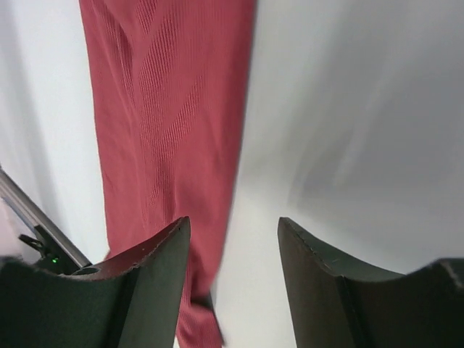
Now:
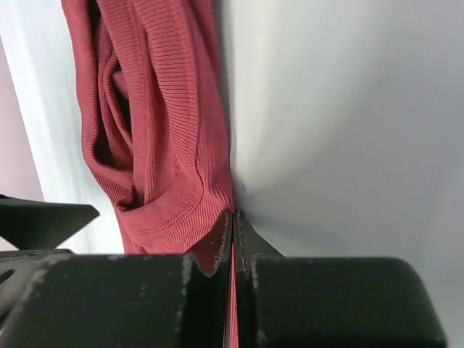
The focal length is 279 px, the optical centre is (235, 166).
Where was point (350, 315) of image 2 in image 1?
on the gripper
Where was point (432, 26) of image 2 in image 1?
out of view
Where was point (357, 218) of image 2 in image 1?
out of view
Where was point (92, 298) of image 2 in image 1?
on the gripper
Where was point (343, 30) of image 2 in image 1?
out of view
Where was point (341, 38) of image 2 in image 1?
out of view
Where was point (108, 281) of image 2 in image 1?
on the gripper
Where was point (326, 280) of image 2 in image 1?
on the gripper
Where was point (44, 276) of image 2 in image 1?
on the gripper
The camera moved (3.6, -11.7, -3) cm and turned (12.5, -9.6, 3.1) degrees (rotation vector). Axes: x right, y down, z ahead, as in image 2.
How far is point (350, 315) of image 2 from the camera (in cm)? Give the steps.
In image 1: it moves with the camera, so can't triangulate
Estimated depth ≈ 3.3 cm
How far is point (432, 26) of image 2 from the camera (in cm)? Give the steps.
In image 1: out of view, so can't triangulate
Estimated depth ≈ 8.5 cm
